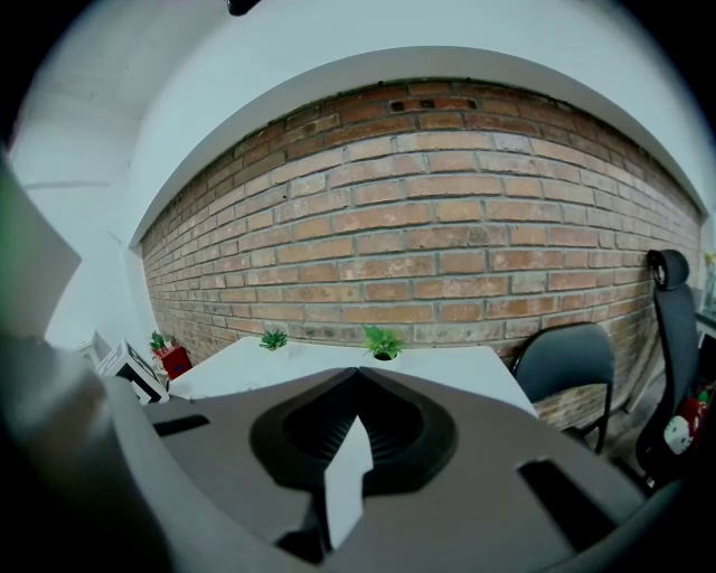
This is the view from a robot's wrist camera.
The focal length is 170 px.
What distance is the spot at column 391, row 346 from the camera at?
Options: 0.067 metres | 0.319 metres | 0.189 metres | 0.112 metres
0.319 metres

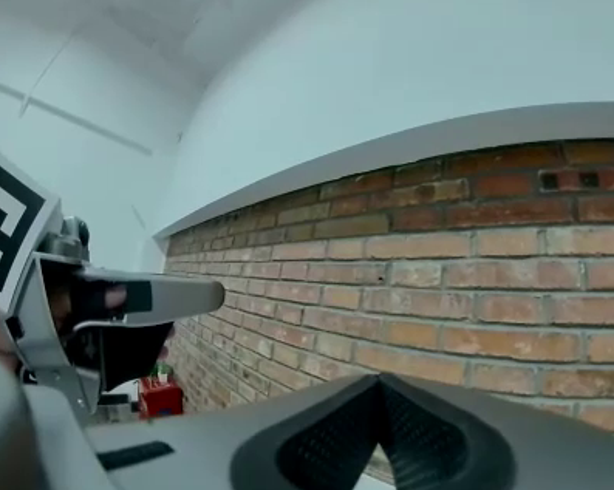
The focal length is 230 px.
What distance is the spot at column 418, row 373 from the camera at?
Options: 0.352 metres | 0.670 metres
0.352 metres

